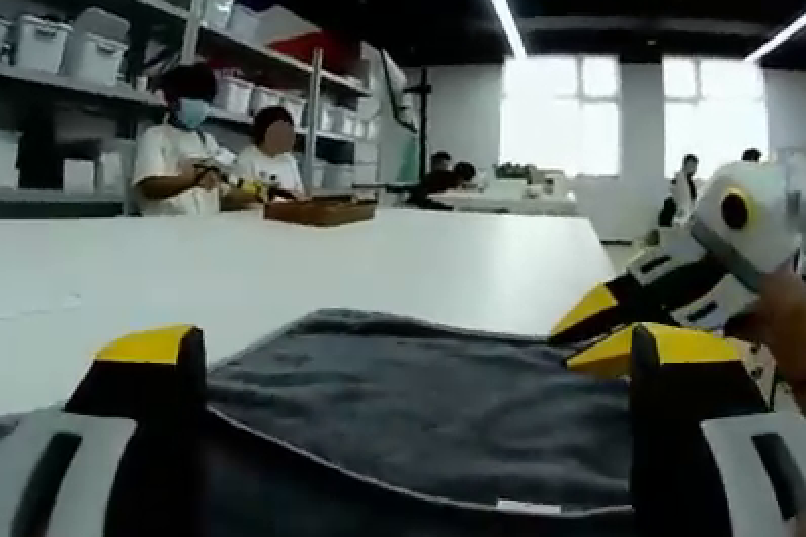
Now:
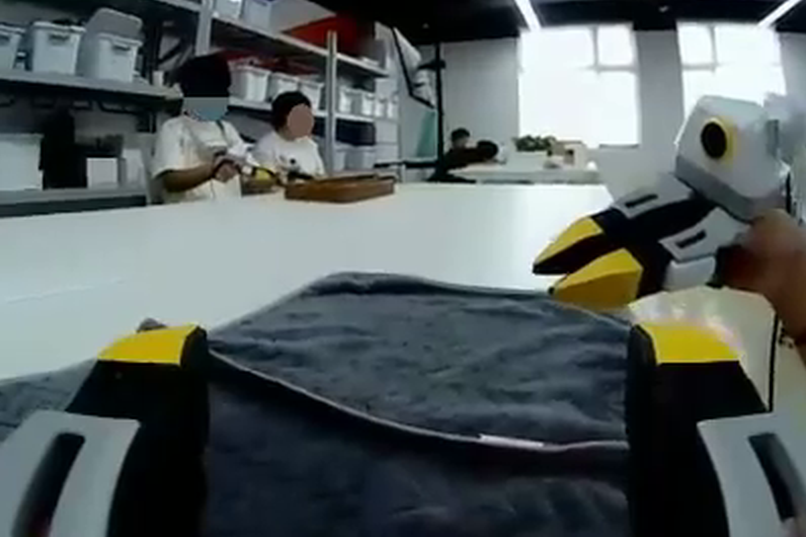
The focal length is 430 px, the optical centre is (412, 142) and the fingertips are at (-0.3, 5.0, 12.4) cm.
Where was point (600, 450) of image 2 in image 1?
[616, 513]
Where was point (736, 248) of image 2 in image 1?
[745, 317]
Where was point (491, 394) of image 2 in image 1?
[496, 451]
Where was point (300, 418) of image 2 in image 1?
[298, 480]
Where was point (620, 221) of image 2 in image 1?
[635, 289]
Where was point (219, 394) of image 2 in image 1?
[212, 449]
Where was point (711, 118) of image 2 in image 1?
[733, 189]
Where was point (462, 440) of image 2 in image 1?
[475, 508]
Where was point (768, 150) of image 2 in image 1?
[786, 223]
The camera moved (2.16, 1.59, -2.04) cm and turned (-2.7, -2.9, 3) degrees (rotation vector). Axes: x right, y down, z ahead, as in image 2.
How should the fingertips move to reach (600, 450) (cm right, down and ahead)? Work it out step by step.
Same point in image 1: (616, 513)
Lens distortion: too large to triangulate
Depth: about 13.6 cm
Right of the camera: about 8.1 cm
Down from the camera: about 13.3 cm
From the fingertips = (right, down, depth) - fingertips = (8.1, 13.3, 13.6) - (-0.3, 5.0, 12.4) = (8.4, 8.3, 1.2) cm
Would the fingertips close on that exact spot? no
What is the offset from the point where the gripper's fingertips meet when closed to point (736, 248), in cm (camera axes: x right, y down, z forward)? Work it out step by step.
Same point in image 1: (745, 317)
Lens distortion: too large to triangulate
Depth: about 21.0 cm
Right of the camera: about 20.6 cm
Down from the camera: about 6.8 cm
From the fingertips = (right, down, depth) - fingertips = (20.6, 6.8, 21.0) - (-0.3, 5.0, 12.4) = (20.9, 1.8, 8.6) cm
Would the fingertips close on that exact spot? no
